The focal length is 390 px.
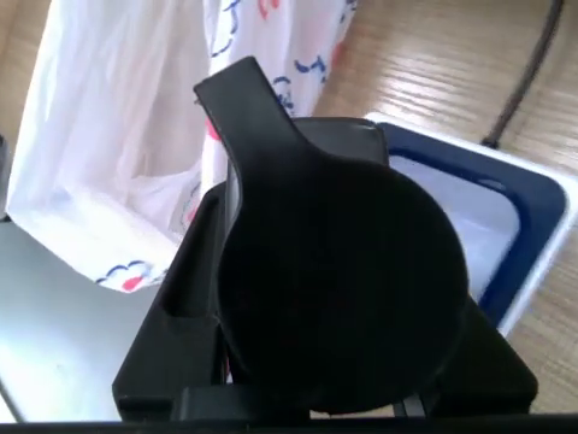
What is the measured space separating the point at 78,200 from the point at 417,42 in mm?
243

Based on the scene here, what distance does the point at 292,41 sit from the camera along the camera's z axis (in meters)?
0.216

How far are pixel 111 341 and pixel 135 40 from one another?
1392 mm

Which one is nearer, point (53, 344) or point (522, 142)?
point (522, 142)

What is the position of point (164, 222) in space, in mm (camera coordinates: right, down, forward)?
(-103, 5, 319)

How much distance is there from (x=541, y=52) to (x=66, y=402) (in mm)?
1844

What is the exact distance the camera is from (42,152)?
243 millimetres

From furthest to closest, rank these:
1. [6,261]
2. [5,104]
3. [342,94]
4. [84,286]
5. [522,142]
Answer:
[6,261]
[84,286]
[5,104]
[342,94]
[522,142]

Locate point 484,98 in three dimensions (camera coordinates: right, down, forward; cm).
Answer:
(10.5, -6.4, 22.2)

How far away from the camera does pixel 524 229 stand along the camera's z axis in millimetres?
148

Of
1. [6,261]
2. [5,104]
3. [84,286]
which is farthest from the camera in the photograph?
[6,261]

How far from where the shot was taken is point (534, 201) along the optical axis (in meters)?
0.147

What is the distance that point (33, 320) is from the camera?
1698mm

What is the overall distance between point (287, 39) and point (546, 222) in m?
0.150

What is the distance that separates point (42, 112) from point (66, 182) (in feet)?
0.164

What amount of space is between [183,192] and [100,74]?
0.107 meters

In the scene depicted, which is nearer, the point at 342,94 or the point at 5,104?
the point at 342,94

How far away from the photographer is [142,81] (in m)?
0.307

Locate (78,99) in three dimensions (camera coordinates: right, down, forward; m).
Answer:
(-0.144, -0.081, 0.260)

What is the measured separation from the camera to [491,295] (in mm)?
153

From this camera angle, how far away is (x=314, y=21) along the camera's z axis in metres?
0.227

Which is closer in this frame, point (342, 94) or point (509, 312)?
point (509, 312)

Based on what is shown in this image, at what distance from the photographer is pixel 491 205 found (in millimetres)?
155
